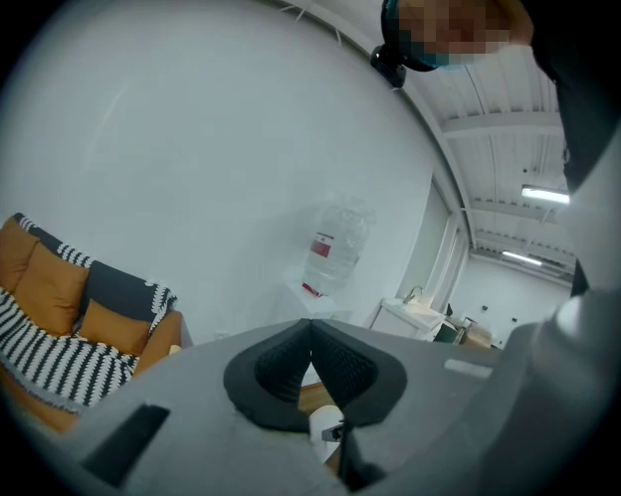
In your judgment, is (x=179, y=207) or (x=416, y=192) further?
(x=416, y=192)

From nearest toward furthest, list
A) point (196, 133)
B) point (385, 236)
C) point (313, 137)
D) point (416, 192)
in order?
point (196, 133) → point (313, 137) → point (385, 236) → point (416, 192)

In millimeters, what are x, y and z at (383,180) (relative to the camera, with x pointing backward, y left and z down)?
(-1049, -570, -528)

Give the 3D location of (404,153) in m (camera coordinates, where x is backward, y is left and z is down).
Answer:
(-1.119, -0.867, -0.872)

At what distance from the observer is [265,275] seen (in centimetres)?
80.2

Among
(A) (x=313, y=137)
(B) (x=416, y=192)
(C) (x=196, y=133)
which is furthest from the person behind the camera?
(B) (x=416, y=192)

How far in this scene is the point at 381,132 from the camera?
0.948m

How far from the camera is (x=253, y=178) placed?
66.5cm

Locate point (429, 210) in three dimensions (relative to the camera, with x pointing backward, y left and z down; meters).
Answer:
(-1.889, -1.791, -0.569)

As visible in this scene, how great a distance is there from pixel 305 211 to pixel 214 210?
0.463 meters

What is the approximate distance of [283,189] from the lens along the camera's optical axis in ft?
2.427

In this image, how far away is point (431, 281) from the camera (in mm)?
2533

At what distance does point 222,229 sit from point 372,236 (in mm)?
1007

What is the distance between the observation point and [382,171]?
1.027 m

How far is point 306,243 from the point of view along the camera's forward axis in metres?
0.867

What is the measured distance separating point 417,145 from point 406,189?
0.585 metres

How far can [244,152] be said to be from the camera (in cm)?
61.5

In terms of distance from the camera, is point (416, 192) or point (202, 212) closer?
point (202, 212)

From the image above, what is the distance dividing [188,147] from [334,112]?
853 millimetres

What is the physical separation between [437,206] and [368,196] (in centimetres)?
205.2

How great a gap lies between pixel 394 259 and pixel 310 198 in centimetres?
103.7

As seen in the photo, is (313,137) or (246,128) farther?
(313,137)

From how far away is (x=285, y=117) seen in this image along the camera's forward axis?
646 millimetres
